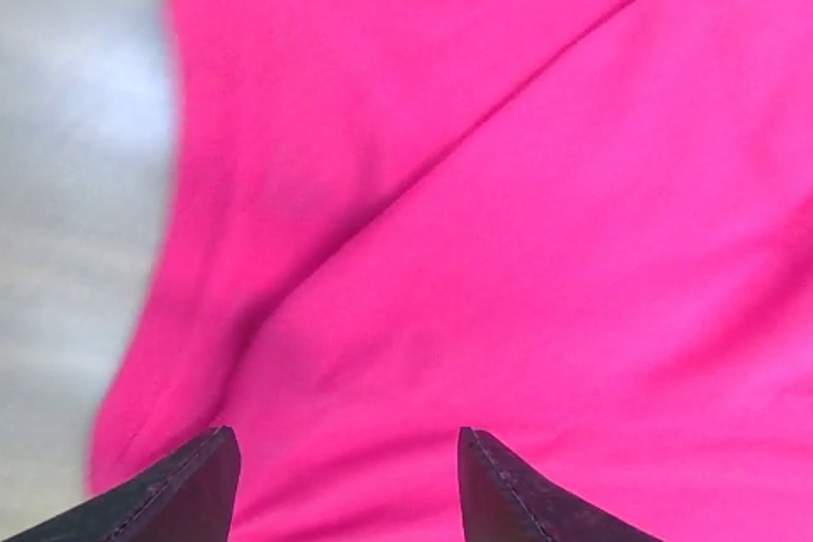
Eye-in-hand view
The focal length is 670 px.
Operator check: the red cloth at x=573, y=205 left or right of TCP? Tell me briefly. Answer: Confirmed: right.
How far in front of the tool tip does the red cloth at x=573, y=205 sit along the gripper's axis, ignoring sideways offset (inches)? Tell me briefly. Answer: 4.1 in along the approach axis.
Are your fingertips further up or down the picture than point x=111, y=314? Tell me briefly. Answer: In the picture, the fingertips appear further down.
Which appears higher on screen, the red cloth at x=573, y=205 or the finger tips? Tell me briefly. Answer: The red cloth at x=573, y=205 is higher in the image.
